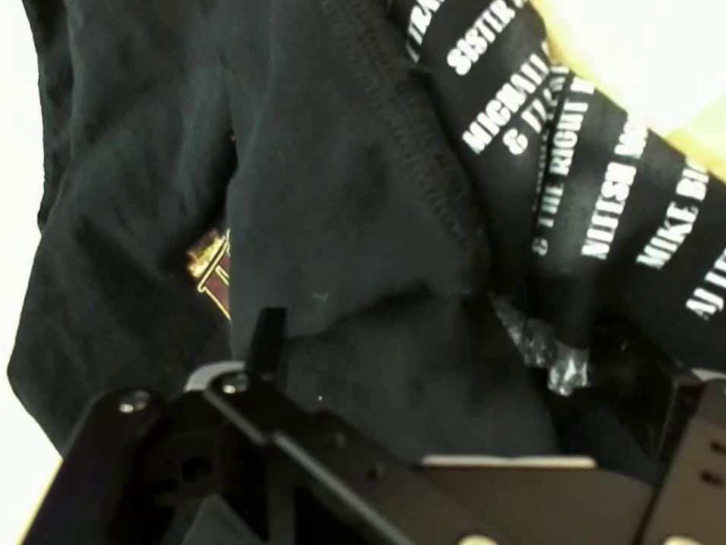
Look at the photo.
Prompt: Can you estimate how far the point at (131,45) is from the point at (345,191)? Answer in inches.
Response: About 5.0in

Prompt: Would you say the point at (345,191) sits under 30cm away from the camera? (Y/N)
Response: Y

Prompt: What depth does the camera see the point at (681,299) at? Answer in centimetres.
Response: About 15.1cm

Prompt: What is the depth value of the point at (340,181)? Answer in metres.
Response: About 0.175m

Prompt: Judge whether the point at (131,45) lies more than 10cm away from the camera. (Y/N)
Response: Y

